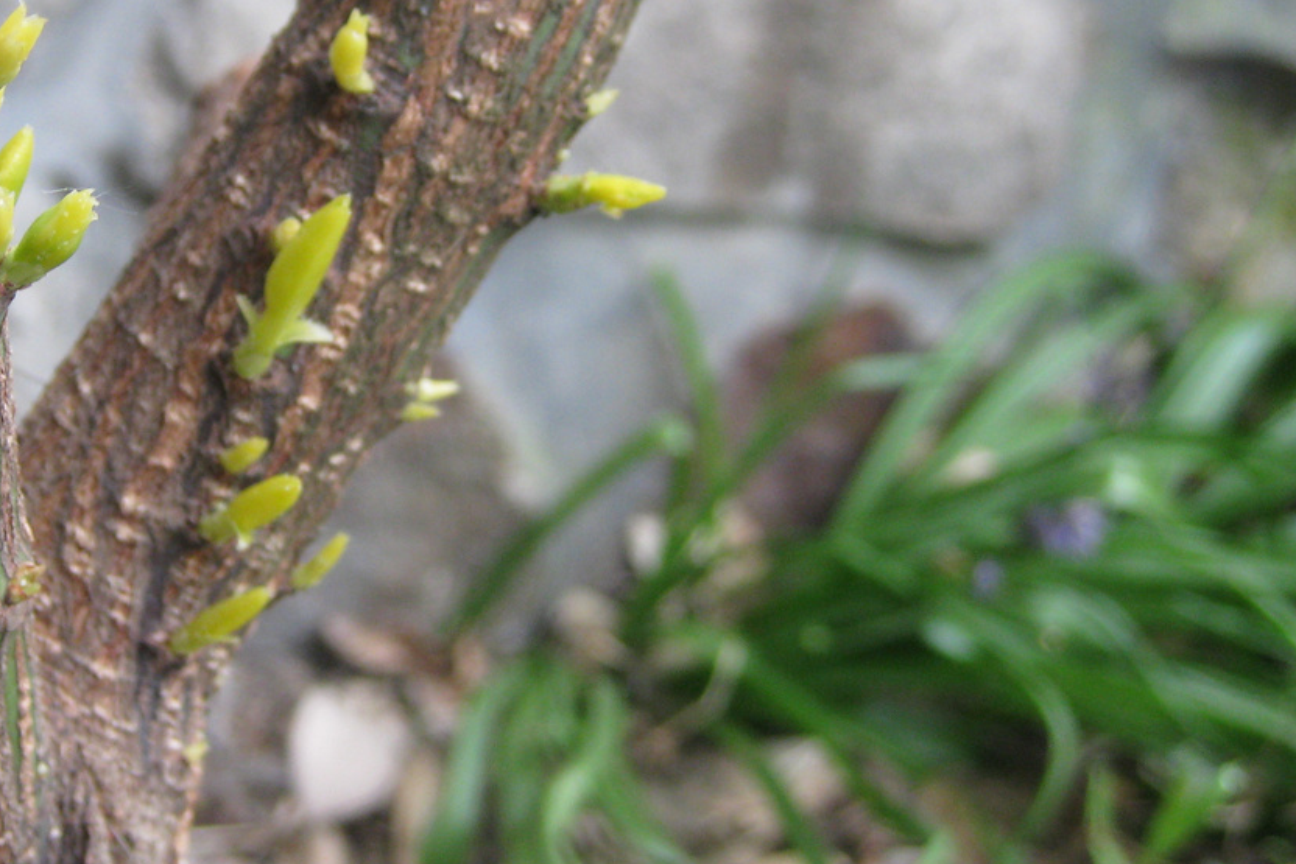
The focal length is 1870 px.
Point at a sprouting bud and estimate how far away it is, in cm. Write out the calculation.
Pixel: (292, 288)
Opposite edges: (248, 375), (343, 192)
Size in pixels = √((343 - 248)² + (375 - 192)²) = 206 px
Actual size ≈ 2.2 cm
Distance = focal length · actual size / size in pixels = 1870 · 2.2 / 206 = 20.0 cm
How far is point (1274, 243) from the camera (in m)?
0.579
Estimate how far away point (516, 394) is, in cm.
50.6
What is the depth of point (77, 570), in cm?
22.1
